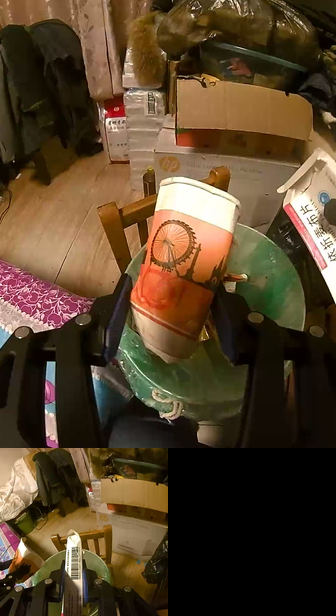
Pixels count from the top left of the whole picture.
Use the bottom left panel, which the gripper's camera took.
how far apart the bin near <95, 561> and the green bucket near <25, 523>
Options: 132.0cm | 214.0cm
132.0cm
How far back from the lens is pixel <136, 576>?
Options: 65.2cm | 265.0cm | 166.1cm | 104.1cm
65.2cm
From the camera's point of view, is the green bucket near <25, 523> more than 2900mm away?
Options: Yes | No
No
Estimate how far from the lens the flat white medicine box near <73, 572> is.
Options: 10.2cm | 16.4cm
10.2cm
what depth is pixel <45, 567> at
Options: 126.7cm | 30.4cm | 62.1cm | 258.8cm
30.4cm
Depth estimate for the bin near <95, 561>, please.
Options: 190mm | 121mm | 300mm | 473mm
300mm
